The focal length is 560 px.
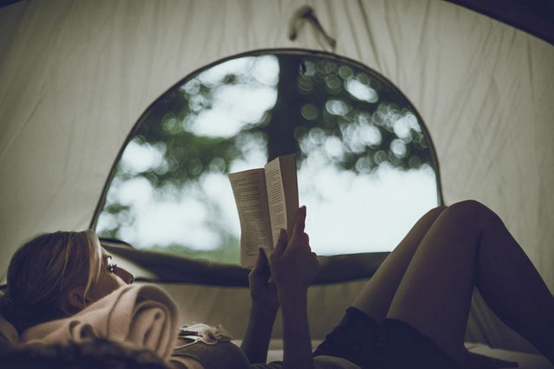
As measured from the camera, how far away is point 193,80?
7062 mm

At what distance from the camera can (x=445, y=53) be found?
229 centimetres

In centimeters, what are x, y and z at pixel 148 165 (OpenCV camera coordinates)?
(-169, -24, 733)

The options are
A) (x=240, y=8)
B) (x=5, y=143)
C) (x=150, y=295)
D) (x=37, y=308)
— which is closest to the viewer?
(x=150, y=295)

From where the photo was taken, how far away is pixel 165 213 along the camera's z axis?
7410 mm

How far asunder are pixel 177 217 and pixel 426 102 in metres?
5.50

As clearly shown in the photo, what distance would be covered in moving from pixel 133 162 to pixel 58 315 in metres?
6.60

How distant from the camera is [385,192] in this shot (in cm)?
707

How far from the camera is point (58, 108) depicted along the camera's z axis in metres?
2.04

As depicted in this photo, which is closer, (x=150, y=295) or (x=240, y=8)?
(x=150, y=295)

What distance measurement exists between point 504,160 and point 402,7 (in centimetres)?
74

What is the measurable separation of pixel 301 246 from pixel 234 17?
149 centimetres

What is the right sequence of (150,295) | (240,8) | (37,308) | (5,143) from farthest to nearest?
1. (240,8)
2. (5,143)
3. (37,308)
4. (150,295)

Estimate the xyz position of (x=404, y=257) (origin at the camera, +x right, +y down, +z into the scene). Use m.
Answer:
(0.33, 0.19, 1.43)

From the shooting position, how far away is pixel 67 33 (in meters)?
2.00

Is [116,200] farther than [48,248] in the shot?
Yes

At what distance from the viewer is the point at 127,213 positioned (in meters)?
7.42

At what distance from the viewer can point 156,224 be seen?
734 cm

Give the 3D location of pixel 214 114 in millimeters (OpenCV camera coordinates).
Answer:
(-800, -897, 7129)

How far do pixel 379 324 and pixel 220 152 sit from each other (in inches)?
233

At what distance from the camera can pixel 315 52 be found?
2420 millimetres

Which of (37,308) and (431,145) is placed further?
(431,145)

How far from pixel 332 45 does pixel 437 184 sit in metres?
0.74
